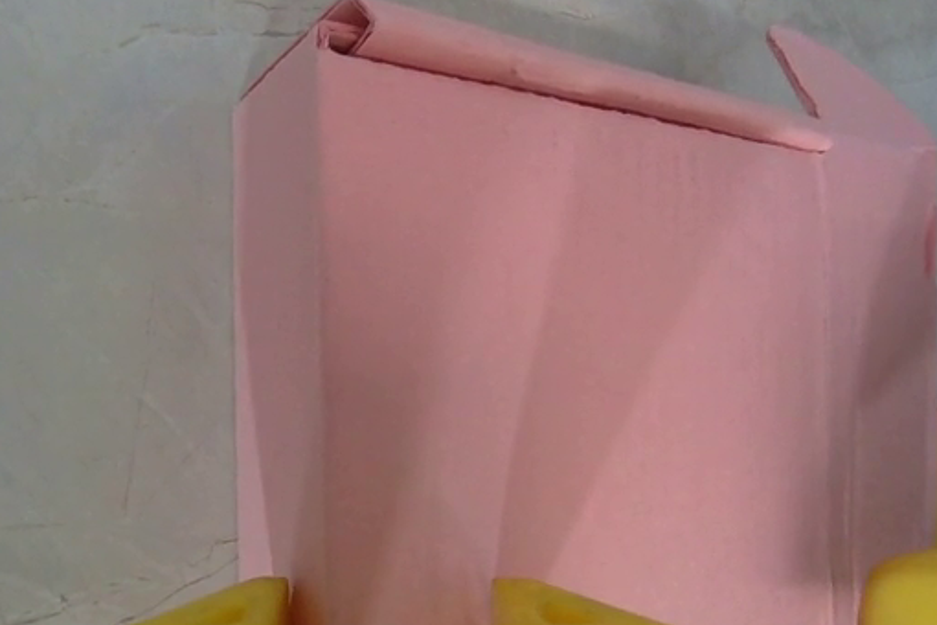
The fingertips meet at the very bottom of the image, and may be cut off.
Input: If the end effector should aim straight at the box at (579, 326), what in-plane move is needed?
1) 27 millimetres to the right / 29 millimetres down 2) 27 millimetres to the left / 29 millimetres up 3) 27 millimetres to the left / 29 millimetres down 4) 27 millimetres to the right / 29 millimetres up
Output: 4
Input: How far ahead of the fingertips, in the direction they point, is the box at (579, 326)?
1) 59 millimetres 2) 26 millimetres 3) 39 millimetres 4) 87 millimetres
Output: 2
